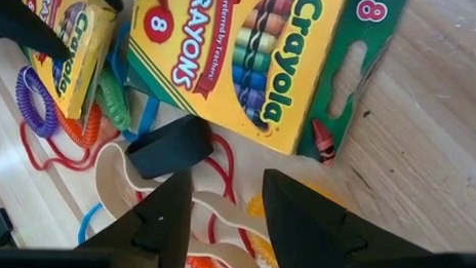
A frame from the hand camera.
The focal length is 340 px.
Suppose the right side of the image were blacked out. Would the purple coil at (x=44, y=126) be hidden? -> no
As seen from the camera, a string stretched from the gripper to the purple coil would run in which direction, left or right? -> left
